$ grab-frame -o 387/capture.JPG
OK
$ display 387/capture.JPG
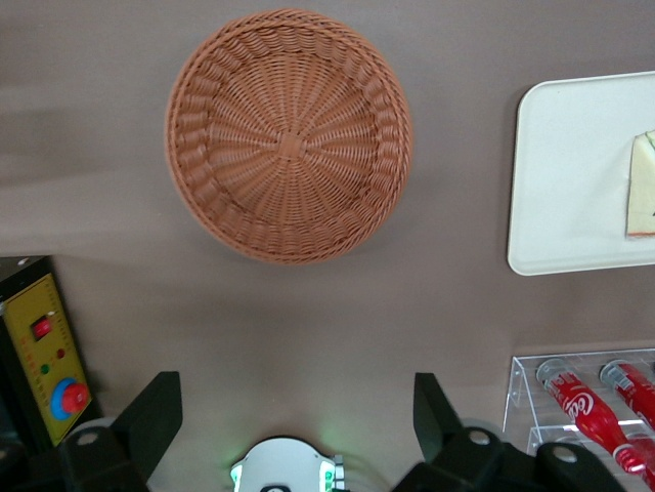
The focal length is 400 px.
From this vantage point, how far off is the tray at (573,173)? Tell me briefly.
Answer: About 539 mm from the camera.
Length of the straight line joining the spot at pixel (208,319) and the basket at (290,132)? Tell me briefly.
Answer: I'd say 311 mm.
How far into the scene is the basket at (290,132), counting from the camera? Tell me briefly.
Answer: It's roughly 502 mm from the lens.
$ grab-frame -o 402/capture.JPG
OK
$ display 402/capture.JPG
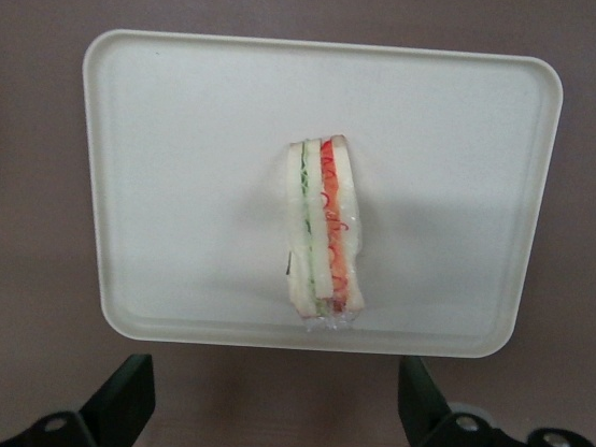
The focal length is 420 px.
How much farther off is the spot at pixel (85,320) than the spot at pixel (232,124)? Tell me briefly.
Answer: About 53 mm further away.
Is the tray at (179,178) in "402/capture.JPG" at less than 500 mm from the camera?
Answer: Yes.
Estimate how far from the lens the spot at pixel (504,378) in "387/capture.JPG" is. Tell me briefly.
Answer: Looks like 663 mm.
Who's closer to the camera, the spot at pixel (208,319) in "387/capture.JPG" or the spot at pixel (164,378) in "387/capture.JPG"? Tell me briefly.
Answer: The spot at pixel (164,378) in "387/capture.JPG" is in front.
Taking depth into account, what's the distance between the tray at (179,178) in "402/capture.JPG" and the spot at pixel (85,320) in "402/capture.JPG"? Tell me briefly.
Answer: The distance is about 168 mm.
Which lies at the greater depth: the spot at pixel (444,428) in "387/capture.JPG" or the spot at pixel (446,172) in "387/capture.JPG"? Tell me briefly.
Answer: The spot at pixel (446,172) in "387/capture.JPG" is further.
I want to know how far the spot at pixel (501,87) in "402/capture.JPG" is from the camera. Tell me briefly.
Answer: It's about 327 mm away.
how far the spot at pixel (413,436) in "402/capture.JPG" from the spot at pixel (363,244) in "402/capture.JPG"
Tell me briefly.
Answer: approx 246 mm
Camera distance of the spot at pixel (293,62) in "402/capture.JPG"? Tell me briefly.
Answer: Somewhere near 329 mm.
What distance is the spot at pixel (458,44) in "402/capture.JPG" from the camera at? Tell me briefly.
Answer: The spot at pixel (458,44) in "402/capture.JPG" sits about 321 mm away.
